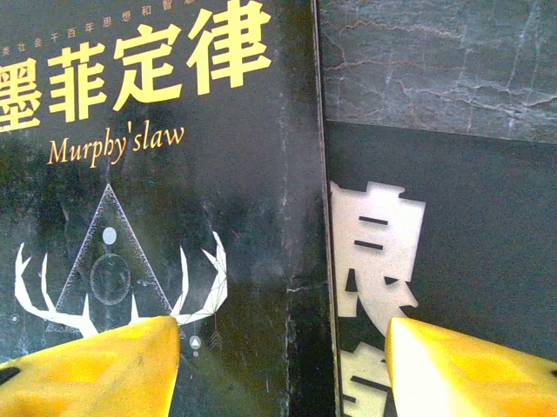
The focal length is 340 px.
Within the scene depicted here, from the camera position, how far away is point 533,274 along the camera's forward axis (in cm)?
8.9

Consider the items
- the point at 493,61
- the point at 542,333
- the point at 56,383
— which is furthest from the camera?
the point at 493,61

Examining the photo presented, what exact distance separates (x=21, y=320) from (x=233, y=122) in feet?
0.35

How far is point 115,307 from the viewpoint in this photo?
11.1cm

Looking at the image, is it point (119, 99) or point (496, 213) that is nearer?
point (496, 213)

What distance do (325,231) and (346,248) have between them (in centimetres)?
1.7

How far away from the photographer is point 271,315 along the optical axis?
0.09 m

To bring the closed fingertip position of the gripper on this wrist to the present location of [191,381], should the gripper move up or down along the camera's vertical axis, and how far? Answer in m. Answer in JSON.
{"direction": "down", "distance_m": 0.017}

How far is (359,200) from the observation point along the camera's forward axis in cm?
10.4

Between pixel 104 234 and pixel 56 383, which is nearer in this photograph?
pixel 56 383

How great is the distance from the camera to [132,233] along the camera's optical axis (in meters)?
0.11

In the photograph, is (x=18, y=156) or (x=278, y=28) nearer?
(x=278, y=28)

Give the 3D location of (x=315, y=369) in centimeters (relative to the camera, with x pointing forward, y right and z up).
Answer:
(9.0, 0.9, -4.3)

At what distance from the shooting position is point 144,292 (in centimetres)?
10.7

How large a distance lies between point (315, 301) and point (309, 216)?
0.02m

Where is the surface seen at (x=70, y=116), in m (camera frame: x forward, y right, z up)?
(0.120, -0.075, 0.032)

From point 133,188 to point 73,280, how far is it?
0.04 meters

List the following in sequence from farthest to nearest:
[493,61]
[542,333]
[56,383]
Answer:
[493,61]
[542,333]
[56,383]

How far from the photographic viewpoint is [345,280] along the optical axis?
0.344ft

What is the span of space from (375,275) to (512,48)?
8.7cm

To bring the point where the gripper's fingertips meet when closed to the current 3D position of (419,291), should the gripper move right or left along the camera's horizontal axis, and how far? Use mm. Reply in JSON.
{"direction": "right", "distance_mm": 39}

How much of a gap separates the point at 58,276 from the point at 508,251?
14.3 centimetres

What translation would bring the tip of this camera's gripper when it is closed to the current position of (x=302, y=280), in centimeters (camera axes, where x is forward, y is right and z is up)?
(-0.1, 0.5, 1.5)

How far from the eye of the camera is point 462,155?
0.10 meters

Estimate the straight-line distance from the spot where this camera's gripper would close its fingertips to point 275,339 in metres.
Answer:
0.003

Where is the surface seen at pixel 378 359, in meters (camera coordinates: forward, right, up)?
(0.101, 0.029, -0.046)

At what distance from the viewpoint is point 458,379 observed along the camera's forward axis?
61mm
